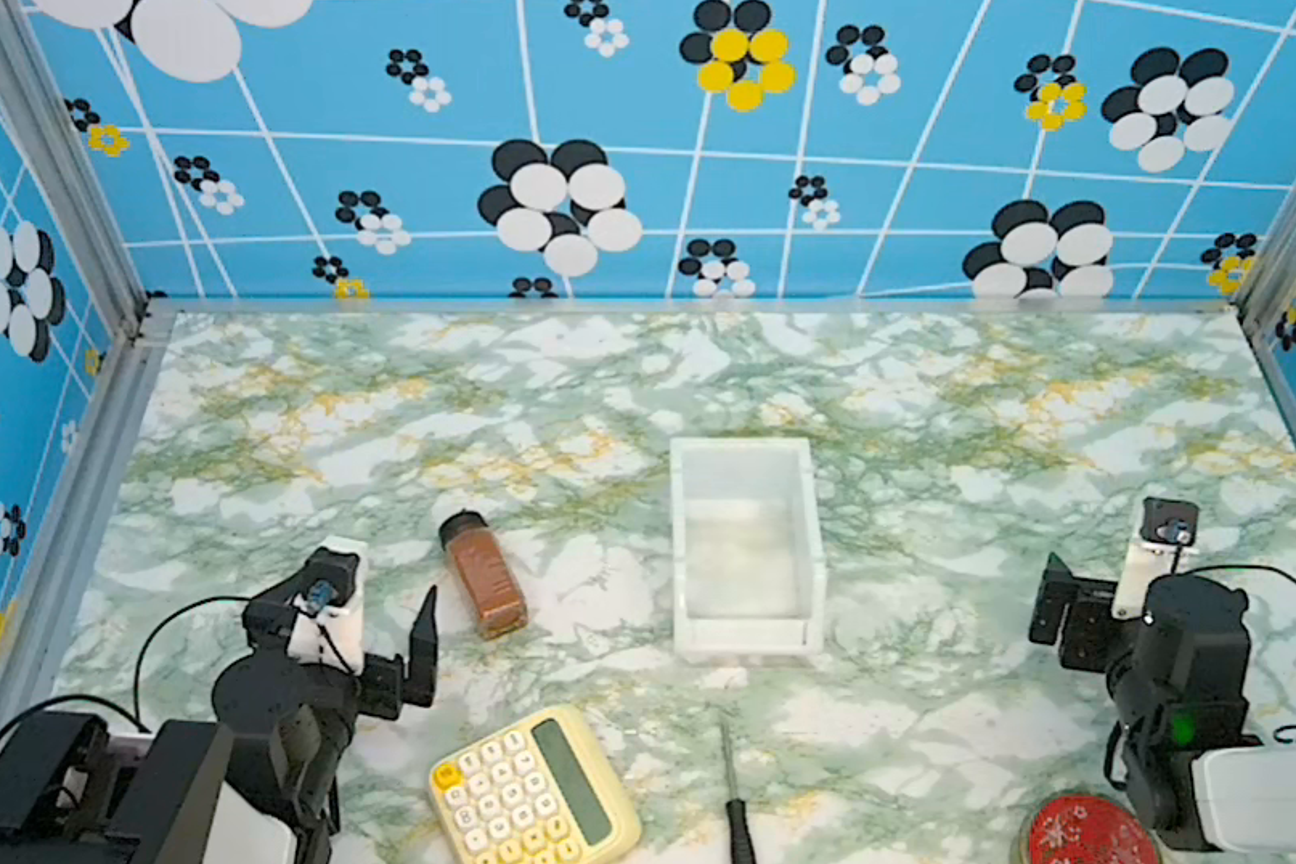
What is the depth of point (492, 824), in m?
0.862
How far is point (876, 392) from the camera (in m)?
1.157
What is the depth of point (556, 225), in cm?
120.3
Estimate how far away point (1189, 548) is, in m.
0.802
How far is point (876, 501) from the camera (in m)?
1.073
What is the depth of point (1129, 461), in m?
1.103
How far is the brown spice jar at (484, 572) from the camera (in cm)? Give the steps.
Real size ≈ 12.6 cm
Opposite edges: (453, 508), (516, 635)
Apparent size = √((516 - 453)² + (635 - 508)²) = 142 px
Focal length ≈ 1180 px
Distance = focal length · real size / apparent size = 1180 · 12.6 / 142 = 104.7 cm
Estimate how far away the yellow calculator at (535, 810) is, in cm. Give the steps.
Real size ≈ 13.8 cm
Opposite edges: (450, 852), (620, 767)
Apparent size = √((620 - 450)² + (852 - 767)²) = 190 px
Distance = focal length · real size / apparent size = 1180 · 13.8 / 190 = 85.7 cm
